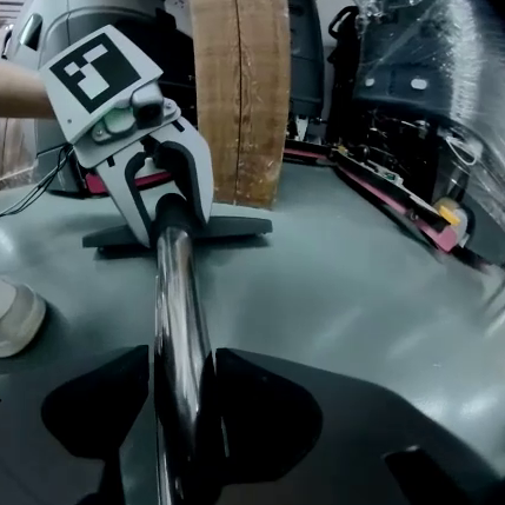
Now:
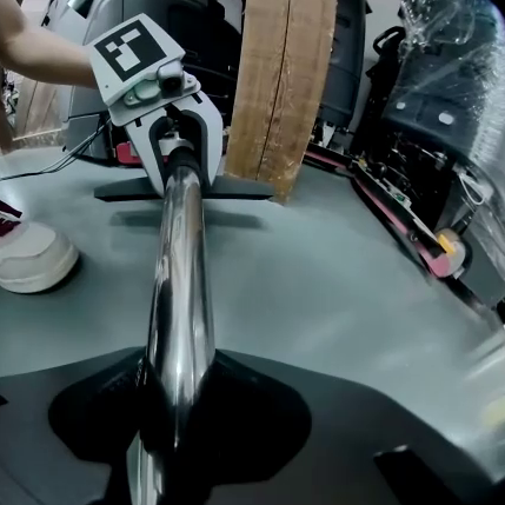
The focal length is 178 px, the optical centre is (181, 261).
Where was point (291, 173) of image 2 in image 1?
[273, 174]
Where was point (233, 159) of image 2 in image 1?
hidden
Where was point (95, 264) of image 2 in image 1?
[66, 318]
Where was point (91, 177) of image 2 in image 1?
[68, 212]
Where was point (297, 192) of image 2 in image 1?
[282, 192]
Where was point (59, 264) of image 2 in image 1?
[23, 326]
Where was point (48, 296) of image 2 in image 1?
[20, 359]
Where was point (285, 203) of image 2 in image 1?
[272, 206]
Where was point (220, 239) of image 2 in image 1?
[205, 265]
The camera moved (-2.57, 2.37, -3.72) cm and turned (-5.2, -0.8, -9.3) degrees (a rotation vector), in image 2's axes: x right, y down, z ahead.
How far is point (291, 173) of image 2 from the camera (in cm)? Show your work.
In image 1: (273, 174)
Lens distortion: too large to triangulate
Depth by eye: about 30.2 cm
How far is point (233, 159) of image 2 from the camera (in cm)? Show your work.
In image 1: hidden, so can't triangulate
Depth by eye: about 34.3 cm
